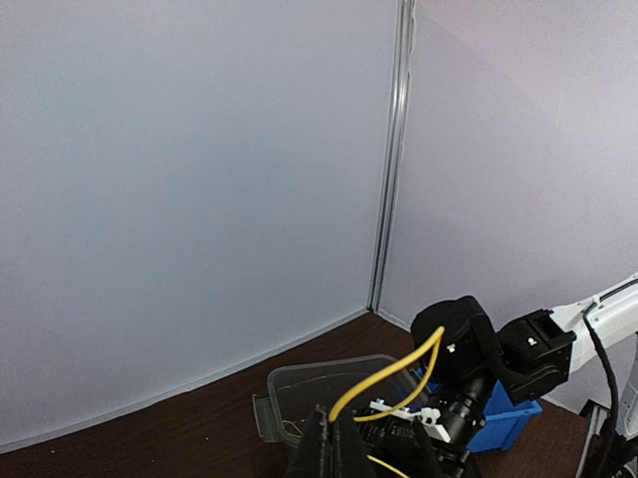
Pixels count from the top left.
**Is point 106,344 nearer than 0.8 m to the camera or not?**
Yes

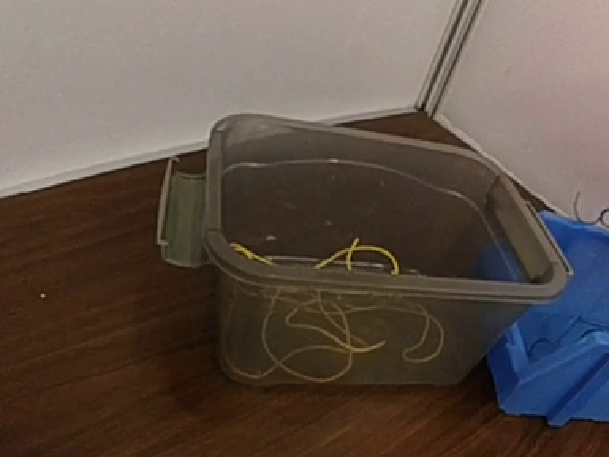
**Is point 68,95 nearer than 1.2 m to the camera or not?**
Yes

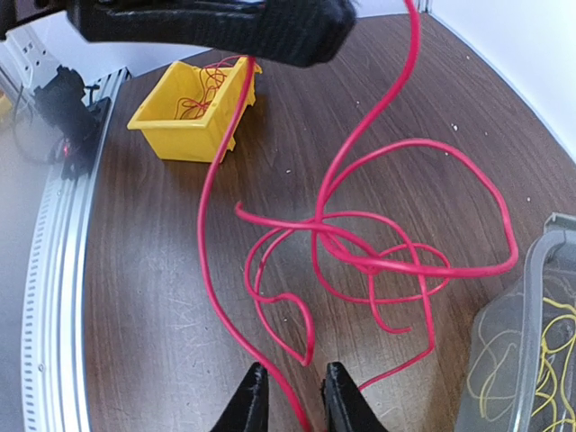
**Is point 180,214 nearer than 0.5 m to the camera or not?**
Yes

